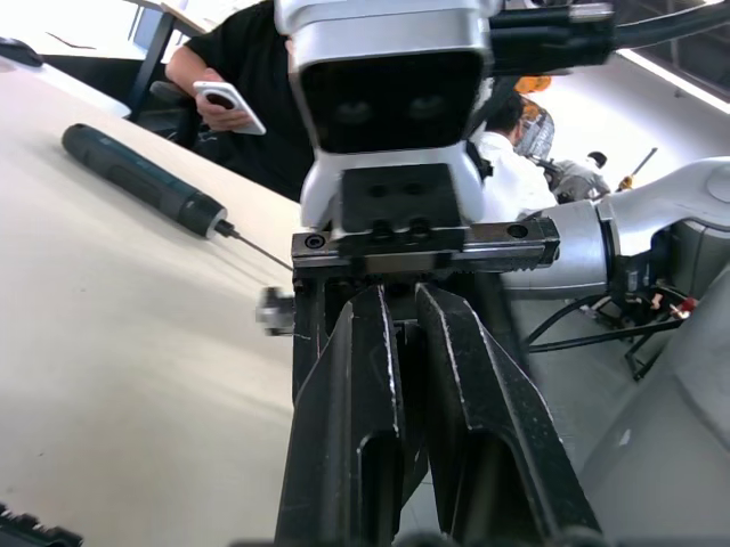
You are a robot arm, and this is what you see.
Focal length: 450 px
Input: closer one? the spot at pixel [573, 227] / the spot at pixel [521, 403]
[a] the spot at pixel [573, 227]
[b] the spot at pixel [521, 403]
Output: b
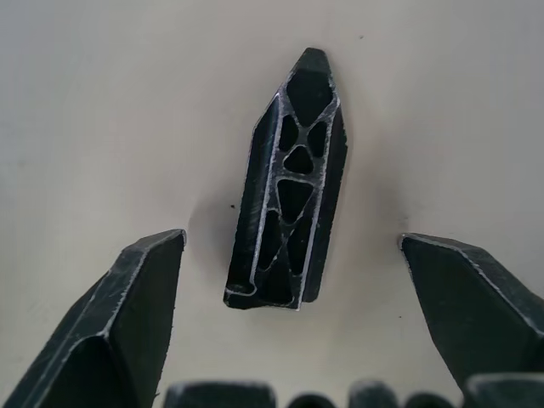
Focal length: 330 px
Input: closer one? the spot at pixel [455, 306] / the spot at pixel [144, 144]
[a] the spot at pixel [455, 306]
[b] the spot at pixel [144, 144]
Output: a
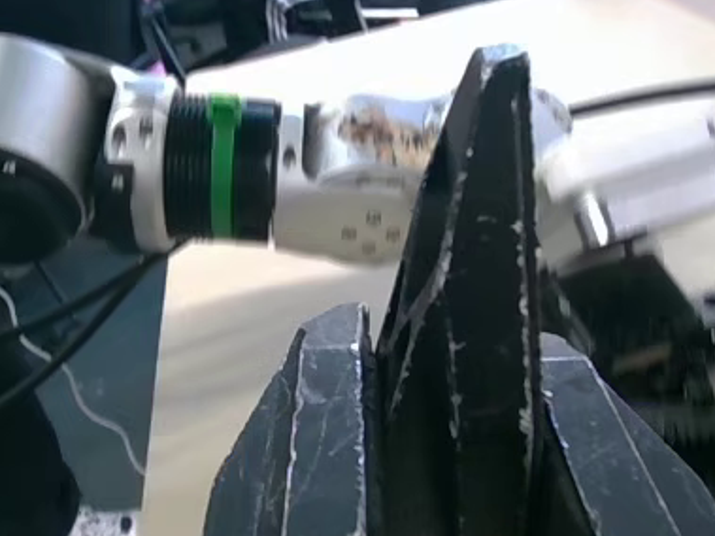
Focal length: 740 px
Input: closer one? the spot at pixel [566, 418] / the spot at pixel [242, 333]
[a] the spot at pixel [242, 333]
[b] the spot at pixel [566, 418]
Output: b
